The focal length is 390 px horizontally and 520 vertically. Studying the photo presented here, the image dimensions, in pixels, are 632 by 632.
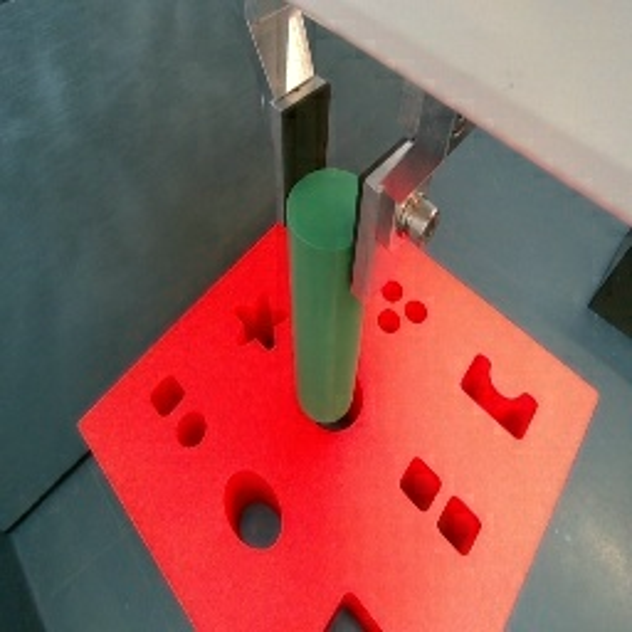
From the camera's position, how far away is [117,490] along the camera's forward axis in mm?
218

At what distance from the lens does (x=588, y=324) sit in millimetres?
320

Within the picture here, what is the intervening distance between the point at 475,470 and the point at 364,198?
162 mm

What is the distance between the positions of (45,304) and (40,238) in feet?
0.11

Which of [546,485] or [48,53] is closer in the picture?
[546,485]

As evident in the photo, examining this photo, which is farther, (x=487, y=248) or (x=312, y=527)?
(x=487, y=248)

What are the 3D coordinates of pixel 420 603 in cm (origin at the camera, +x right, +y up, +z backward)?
(5.6, -10.6, -19.0)

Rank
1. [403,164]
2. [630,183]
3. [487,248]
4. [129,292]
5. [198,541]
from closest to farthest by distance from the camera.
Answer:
[630,183]
[403,164]
[198,541]
[129,292]
[487,248]

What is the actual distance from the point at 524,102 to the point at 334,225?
0.08 meters

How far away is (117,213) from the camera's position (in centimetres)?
27.4

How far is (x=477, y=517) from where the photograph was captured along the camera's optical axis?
20.7cm

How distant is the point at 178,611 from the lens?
23.3 cm

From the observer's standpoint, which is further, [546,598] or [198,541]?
[546,598]

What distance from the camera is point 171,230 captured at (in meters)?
0.29

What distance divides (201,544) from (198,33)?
0.27m

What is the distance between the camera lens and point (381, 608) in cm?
19.0

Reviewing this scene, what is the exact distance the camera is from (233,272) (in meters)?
0.29

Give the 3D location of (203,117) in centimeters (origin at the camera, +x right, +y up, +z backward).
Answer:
(-8.2, 11.9, -30.2)

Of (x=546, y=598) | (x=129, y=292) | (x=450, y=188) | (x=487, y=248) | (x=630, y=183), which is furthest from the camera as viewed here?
(x=450, y=188)

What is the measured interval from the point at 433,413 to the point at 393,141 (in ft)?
0.82

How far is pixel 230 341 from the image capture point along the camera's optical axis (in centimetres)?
26.0

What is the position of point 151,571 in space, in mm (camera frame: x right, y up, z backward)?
(-99, -120, -243)

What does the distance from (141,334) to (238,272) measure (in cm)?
8.0
